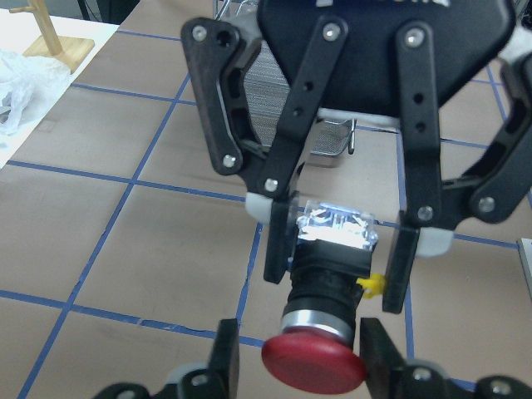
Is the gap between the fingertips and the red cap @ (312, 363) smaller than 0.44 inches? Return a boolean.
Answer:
False
